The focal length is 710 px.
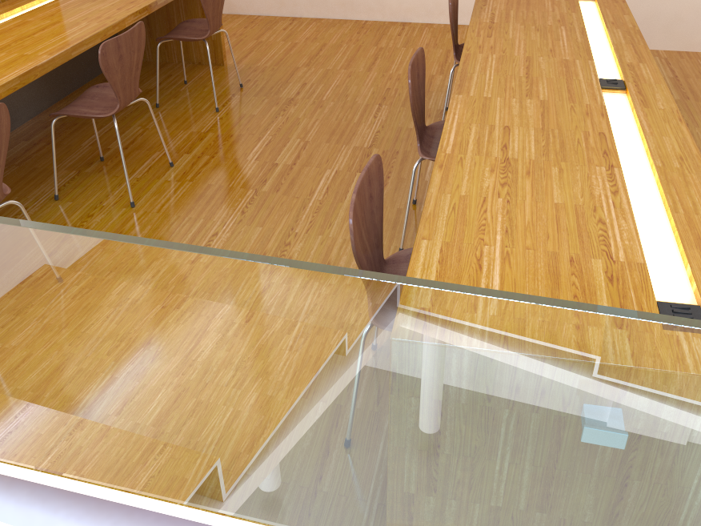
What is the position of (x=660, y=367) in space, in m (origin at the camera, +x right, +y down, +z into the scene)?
(0.52, 0.17, 1.17)

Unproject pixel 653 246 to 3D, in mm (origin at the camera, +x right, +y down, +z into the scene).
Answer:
(720, -40, 1670)

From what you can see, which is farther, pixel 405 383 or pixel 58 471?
pixel 58 471

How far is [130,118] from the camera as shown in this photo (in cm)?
393

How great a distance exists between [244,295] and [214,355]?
0.62 feet

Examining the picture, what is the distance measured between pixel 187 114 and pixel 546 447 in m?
3.16

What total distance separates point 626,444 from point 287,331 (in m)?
0.66

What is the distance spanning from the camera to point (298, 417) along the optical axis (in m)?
1.49

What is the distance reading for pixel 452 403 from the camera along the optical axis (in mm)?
1349

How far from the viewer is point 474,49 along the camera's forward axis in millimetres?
2924

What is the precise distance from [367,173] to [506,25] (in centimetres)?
180

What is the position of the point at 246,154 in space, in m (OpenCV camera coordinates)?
(-0.52, -0.53, 3.52)

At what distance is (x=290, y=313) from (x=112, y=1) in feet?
9.72

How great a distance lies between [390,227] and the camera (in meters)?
2.91

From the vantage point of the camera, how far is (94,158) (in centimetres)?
351

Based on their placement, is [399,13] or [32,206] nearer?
[32,206]

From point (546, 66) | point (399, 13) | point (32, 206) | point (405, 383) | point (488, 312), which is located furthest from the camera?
point (399, 13)

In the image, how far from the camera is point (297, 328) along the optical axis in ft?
4.45

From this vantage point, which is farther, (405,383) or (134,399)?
(134,399)

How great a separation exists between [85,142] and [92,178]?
17.5 inches

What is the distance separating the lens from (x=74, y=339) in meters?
1.56

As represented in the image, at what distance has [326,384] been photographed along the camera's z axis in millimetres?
1417

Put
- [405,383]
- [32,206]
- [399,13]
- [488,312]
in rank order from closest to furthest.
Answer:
[488,312], [405,383], [32,206], [399,13]
